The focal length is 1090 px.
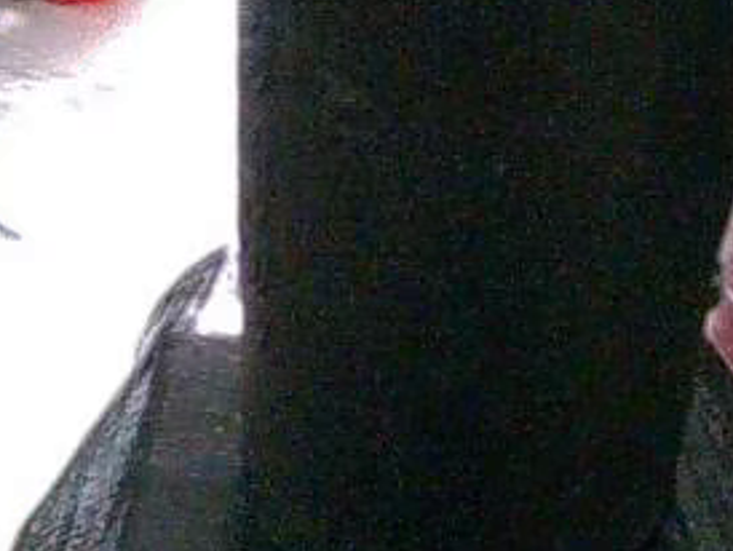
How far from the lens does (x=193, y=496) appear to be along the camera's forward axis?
6.5 centimetres

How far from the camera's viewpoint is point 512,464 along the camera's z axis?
0.186 ft

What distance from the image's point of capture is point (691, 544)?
65 mm

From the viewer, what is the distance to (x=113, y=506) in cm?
6.6

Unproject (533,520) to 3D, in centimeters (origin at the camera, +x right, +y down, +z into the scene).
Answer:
(0.9, 1.3, 5.8)

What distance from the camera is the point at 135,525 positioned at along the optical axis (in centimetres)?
6.4

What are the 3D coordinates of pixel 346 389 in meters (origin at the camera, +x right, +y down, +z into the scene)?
(-0.001, 0.006, 0.056)

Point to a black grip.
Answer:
[528, 33]

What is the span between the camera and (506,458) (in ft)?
0.185

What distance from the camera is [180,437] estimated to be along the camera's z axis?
68 mm

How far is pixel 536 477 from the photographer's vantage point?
5.7 centimetres
